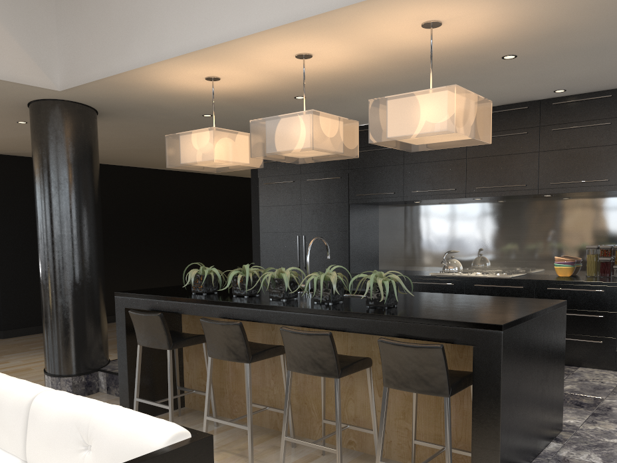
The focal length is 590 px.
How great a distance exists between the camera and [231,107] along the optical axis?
5837 millimetres

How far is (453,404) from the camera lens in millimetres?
3537

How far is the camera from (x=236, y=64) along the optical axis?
4400mm

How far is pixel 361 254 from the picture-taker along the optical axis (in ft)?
23.7

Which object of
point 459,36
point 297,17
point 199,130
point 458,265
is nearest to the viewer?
point 297,17

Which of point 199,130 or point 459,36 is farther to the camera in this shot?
point 199,130

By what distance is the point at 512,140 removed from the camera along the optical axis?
5867 mm

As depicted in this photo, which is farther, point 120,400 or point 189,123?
point 189,123

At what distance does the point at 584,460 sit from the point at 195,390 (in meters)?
2.84

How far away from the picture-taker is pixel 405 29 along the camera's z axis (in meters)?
3.73

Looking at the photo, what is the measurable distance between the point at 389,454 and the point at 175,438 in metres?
2.11

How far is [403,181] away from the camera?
6.58 metres

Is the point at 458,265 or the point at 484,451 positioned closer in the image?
the point at 484,451

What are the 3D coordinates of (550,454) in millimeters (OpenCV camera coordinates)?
(1398, 1286, 3299)

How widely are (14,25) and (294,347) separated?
3480mm

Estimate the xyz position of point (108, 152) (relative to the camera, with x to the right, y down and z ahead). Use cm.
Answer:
(-293, -115, 873)

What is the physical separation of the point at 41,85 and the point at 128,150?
11.9 feet

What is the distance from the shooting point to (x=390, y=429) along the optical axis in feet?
12.5

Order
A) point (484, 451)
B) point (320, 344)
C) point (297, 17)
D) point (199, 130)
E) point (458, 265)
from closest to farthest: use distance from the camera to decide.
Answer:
point (484, 451) → point (320, 344) → point (297, 17) → point (199, 130) → point (458, 265)

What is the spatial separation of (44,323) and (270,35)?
3.48 metres

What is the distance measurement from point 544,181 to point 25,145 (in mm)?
6484

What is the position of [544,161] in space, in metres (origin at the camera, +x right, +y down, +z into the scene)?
(2.23, -0.65, 5.68)

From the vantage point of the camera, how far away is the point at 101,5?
184 inches
